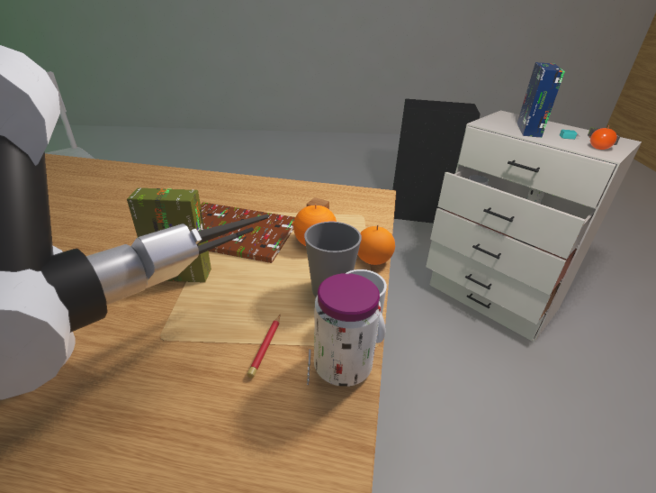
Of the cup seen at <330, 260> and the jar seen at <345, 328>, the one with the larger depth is the cup.
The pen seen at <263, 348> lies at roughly 53.5 cm from the camera.
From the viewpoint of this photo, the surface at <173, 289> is 64.5 cm away.
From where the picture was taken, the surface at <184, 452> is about 42.5 cm away.
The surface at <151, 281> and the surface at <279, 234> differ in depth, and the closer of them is the surface at <151, 281>.
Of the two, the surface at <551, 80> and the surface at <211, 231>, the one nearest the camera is the surface at <211, 231>.
